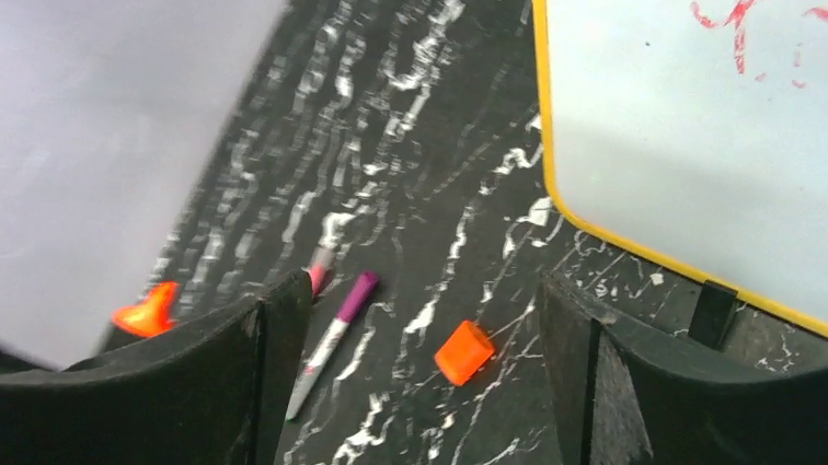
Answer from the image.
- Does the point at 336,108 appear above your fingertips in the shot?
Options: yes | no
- yes
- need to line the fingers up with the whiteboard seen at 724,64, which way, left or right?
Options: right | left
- right
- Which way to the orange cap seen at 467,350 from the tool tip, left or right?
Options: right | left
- right
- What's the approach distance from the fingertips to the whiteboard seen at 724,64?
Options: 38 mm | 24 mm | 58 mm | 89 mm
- 58 mm
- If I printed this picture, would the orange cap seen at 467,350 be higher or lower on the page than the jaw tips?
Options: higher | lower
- lower
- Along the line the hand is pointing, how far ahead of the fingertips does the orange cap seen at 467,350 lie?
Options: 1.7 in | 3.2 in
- 1.7 in
